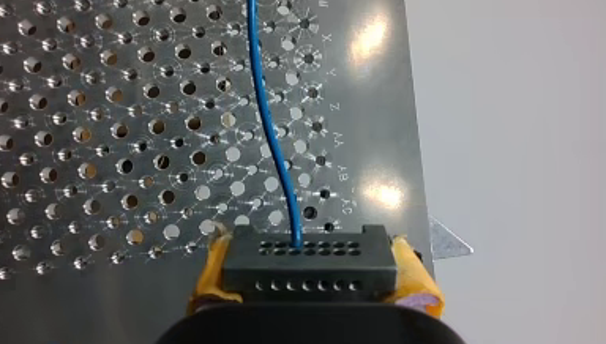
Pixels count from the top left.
Is the spot at (603, 48) out past 40cm from the camera?
No.
The spot at (535, 229) vs the spot at (183, 164): is the first one farther from the camera?
Yes.
Estimate the camera's range to the spot at (531, 210).
31.6cm.
what depth is the spot at (542, 147) at
31.6cm.
Can you tell how far the spot at (264, 46) is from the camera?
27.6cm.
Tell me if the spot at (507, 185) is beyond 60cm from the camera.
No.
